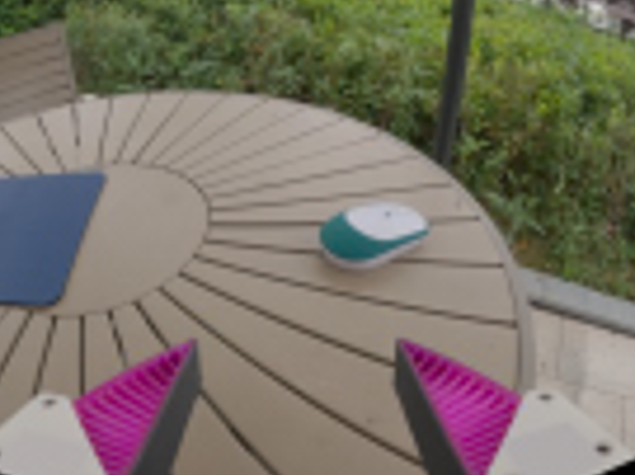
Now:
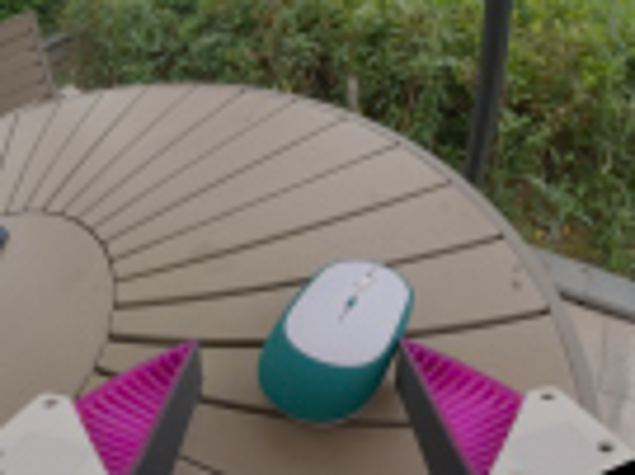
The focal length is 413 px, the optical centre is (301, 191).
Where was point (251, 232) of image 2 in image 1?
[293, 177]
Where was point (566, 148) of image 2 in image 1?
[523, 171]
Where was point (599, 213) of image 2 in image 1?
[553, 229]
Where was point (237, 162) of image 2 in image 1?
[274, 141]
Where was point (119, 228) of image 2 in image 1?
[201, 173]
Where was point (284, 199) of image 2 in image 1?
[311, 161]
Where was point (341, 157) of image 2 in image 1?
[344, 141]
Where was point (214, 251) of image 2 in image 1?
[272, 185]
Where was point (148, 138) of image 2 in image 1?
[203, 125]
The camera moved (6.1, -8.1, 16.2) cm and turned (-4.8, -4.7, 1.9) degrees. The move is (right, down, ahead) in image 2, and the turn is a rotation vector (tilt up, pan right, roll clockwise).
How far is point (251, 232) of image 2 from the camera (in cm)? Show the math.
Match in image 1: (293, 177)
Lens distortion: small
Without the rotation = (293, 177) rotated by (4.8, 4.7, -1.9) degrees = (326, 142)
Parallax in y = 142 - 232 = -90 px
Pixels from centre = 142 - 191 = -49 px
Depth = (focal length * move down - pixels from centre * move ahead) / parallax = (413 * (-8.1) - (-49) * 16.2) / (-90) = (-3345.3 - (-793.8)) / (-90) = -2551.5 / (-90) = 28.4 cm
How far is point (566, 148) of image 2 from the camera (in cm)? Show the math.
Match in image 1: (523, 171)
Lens distortion: too large to triangulate
Depth ≈ 122.0 cm
